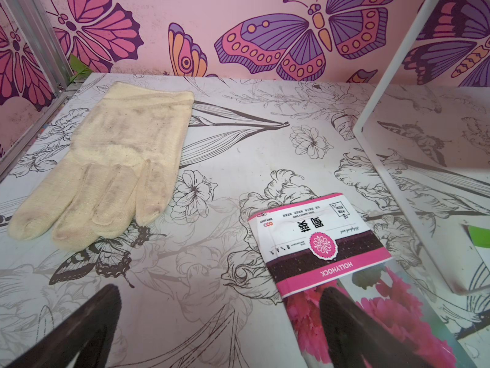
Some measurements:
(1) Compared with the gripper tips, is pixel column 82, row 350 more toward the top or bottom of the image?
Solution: Bottom.
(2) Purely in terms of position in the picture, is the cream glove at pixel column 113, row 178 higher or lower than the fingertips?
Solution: Higher.
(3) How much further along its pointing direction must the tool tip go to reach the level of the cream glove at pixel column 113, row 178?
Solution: 0.128 m.
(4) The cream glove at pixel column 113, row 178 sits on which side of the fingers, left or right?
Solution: Left.
